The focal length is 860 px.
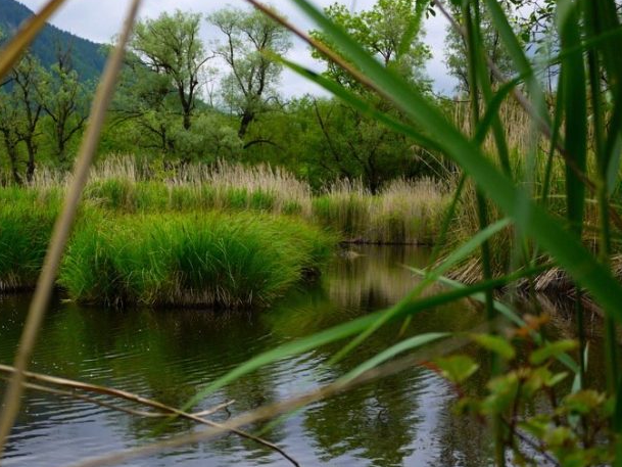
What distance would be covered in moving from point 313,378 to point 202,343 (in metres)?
1.34

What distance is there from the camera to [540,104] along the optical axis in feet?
2.00

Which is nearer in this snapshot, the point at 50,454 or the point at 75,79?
the point at 50,454

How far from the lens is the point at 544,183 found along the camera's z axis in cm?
80

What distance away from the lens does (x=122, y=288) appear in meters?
7.03

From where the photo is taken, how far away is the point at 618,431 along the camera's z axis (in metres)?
0.69

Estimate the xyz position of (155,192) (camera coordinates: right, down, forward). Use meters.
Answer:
(-1.98, -0.53, 10.85)

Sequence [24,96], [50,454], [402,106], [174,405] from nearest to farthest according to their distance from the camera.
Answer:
1. [402,106]
2. [50,454]
3. [174,405]
4. [24,96]

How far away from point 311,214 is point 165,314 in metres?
6.31

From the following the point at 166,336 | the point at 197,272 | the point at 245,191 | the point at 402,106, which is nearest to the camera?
the point at 402,106

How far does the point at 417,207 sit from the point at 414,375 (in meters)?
11.6

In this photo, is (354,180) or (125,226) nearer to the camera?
(125,226)

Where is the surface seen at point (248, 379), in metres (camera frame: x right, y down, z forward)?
(-0.27, 0.63, 3.65)

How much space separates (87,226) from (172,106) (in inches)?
1156

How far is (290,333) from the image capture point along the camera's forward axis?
5.03 metres

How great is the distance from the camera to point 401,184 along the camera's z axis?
18423 mm

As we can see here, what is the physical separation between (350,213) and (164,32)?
21.4 m

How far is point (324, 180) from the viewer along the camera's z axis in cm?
3330

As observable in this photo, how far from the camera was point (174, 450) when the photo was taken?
2.46 m

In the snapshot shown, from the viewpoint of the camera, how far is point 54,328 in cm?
530

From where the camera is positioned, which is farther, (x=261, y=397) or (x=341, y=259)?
(x=341, y=259)

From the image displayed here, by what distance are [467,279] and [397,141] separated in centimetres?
2375

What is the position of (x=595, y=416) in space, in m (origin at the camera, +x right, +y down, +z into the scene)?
(0.31, 0.20, 0.96)
